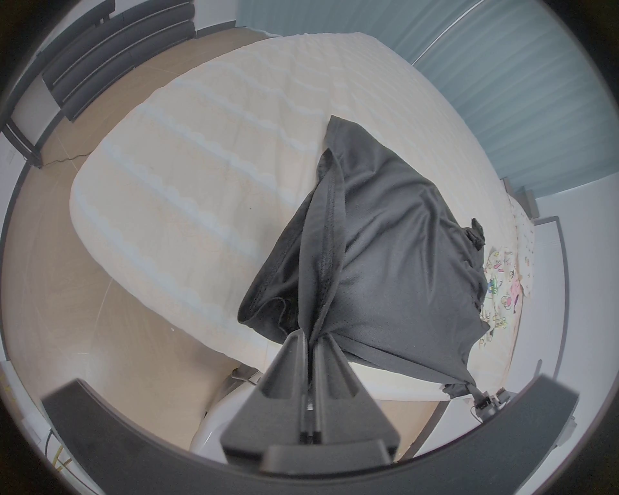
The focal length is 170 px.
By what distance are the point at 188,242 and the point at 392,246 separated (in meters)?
0.248

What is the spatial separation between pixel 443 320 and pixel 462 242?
0.175m

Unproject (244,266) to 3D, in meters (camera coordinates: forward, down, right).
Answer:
(0.164, 0.020, -0.065)

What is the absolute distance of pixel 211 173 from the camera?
0.164 metres

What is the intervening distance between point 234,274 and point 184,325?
0.084 metres

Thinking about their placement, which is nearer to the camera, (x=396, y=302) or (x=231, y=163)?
(x=231, y=163)

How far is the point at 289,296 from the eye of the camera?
0.532ft

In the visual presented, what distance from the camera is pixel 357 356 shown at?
193mm

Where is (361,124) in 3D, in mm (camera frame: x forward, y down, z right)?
(261, -230, 99)

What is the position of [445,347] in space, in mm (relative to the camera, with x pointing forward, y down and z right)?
(238, 197, 268)

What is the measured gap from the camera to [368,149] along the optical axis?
218 mm

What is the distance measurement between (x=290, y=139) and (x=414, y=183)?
0.217 metres

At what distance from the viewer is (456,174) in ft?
1.242

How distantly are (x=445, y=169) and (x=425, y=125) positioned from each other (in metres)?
0.151

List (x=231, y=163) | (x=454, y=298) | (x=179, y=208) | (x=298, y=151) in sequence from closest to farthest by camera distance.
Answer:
1. (x=179, y=208)
2. (x=231, y=163)
3. (x=298, y=151)
4. (x=454, y=298)

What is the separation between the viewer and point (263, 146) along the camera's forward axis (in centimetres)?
19.1

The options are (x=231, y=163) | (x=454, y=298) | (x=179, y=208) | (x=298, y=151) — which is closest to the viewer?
(x=179, y=208)

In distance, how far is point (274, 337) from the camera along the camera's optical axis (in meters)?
0.161

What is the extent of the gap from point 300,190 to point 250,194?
60 millimetres

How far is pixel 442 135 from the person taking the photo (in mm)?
404

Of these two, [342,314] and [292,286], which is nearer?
[292,286]

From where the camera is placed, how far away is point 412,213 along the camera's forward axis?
24.2 cm

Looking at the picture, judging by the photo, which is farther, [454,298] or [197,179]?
[454,298]
